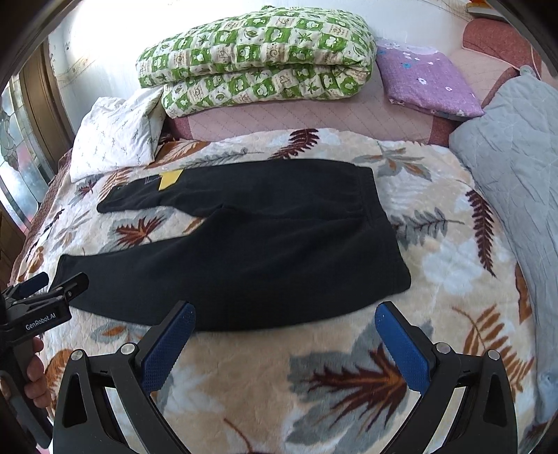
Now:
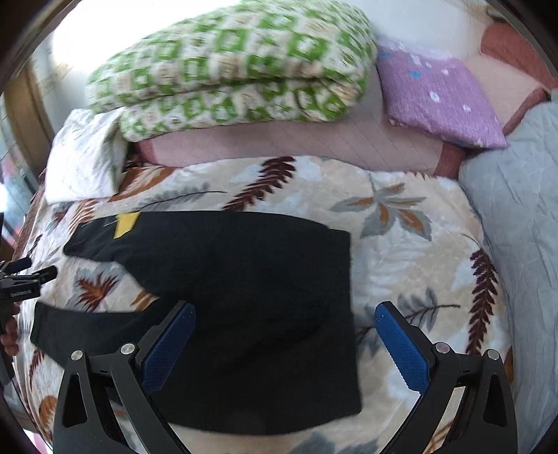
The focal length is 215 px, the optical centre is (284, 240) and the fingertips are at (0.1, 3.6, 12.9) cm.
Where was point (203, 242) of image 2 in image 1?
[255, 179]
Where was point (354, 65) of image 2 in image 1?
[363, 55]
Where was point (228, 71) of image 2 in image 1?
[274, 55]
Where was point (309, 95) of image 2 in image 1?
[331, 78]
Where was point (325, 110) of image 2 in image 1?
[343, 88]
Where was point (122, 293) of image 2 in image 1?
[171, 226]
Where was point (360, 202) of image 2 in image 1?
[373, 157]
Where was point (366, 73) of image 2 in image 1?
[371, 62]
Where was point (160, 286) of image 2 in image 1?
[215, 212]
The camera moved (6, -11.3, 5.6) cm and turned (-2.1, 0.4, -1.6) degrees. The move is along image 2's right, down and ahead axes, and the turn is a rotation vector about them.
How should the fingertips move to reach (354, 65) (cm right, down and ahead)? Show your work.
Same point in image 1: (363, 55)
Lens distortion: too large to triangulate
Depth ≈ 17.0 cm
Right of the camera ≈ 7.7 cm
Down from the camera ≈ -19.4 cm
Offset = (right, down, depth) − fingertips = (7.7, -19.4, 17.0) − (0.1, 3.6, 12.9) = (7.6, -23.0, 4.1) cm
If I closed now, would that point be between the fingertips? no
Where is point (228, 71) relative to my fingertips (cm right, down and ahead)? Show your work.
Same point in image 1: (274, 55)
Lens distortion: too large to triangulate
Depth ≈ 19.5 cm
Right of the camera ≈ -6.8 cm
Down from the camera ≈ -20.6 cm
Offset = (right, down, depth) − fingertips = (-6.8, -20.6, 19.5) − (0.1, 3.6, 12.9) = (-6.9, -24.2, 6.6) cm
If I closed now, would that point be between the fingertips? no
